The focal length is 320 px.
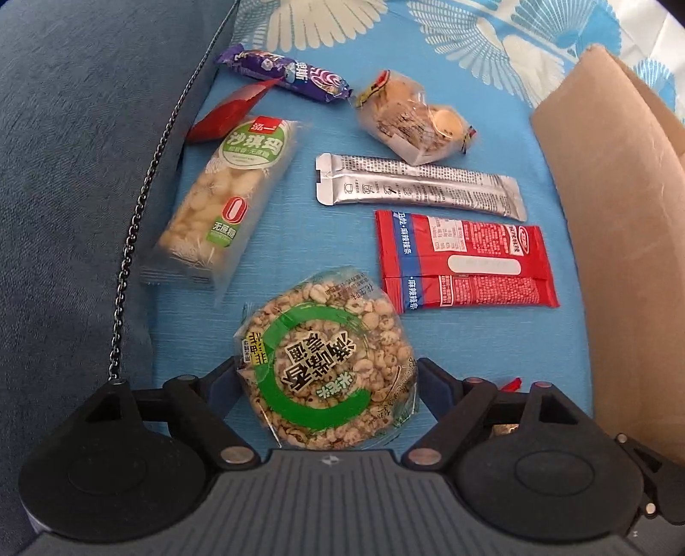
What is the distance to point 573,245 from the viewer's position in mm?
216

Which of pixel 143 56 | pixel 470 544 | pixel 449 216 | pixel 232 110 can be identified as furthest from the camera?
pixel 449 216

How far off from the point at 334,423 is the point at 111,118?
0.160 m

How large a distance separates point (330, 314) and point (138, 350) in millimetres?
99

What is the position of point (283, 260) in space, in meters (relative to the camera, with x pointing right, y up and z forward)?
(-0.029, 0.015, 0.183)

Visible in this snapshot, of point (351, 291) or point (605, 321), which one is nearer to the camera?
point (351, 291)

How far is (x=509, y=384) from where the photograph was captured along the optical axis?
0.550 feet

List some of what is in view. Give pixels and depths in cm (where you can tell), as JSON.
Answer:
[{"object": "biscuit bag", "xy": [413, 117], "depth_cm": 16.8}, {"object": "silver stick pack", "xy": [420, 185], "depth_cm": 19.4}, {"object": "green ring", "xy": [327, 367]}, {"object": "green-label rice bar", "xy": [223, 205], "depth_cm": 15.6}, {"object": "blue sofa cushion", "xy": [77, 170], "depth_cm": 8.3}, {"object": "small red packet", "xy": [226, 111], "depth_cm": 17.4}]

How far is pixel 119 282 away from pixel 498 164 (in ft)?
0.928

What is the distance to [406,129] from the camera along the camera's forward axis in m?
0.175

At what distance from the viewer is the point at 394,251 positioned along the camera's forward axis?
0.179 metres

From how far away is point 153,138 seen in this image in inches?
5.65

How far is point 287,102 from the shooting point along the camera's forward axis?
218 mm

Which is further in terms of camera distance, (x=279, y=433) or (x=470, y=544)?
(x=279, y=433)

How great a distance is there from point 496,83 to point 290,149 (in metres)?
0.270

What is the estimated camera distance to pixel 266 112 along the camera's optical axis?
0.215 m

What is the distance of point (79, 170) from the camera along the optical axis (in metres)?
0.085

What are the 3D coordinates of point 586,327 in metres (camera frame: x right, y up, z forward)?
(0.205, -0.033, 0.196)
